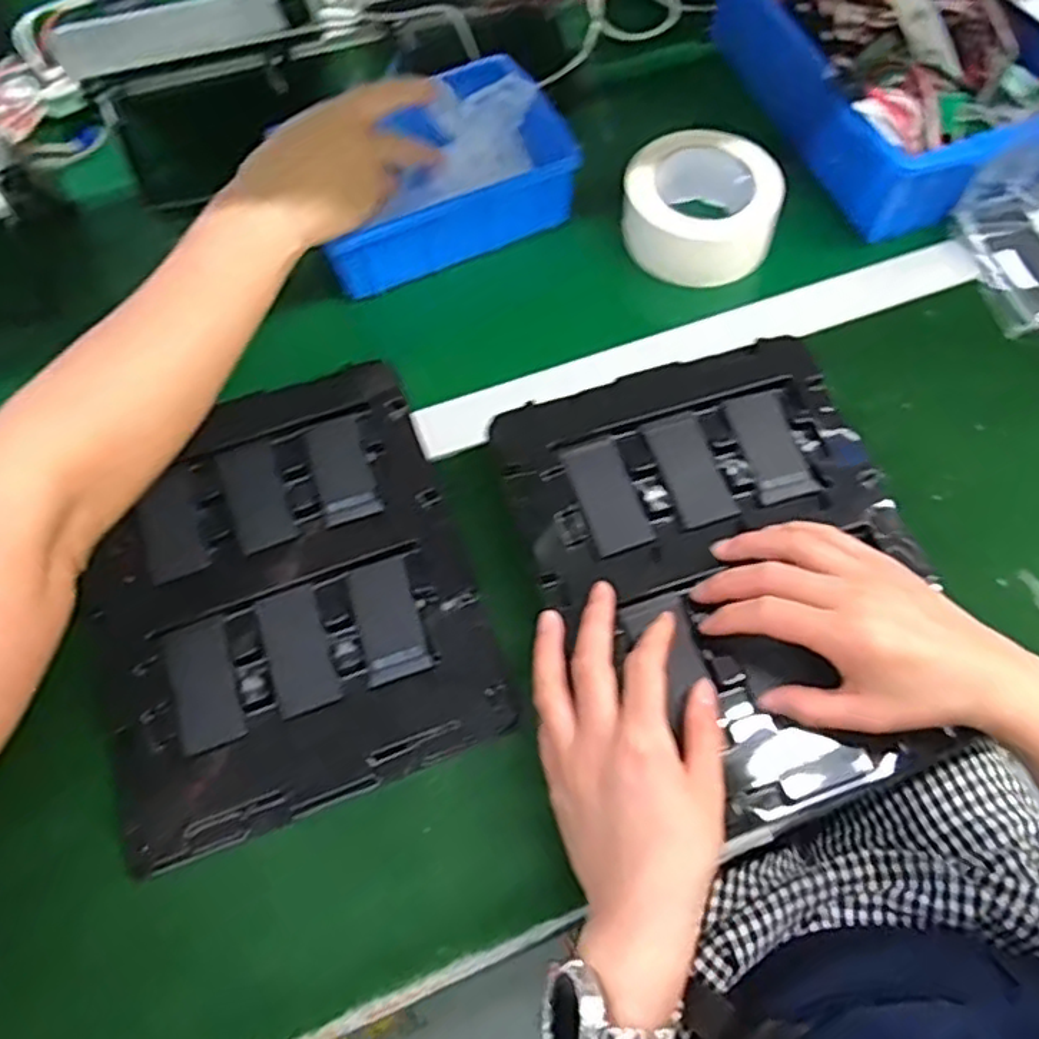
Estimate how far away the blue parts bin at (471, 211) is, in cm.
61.3
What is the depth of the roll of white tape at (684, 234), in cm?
62.4
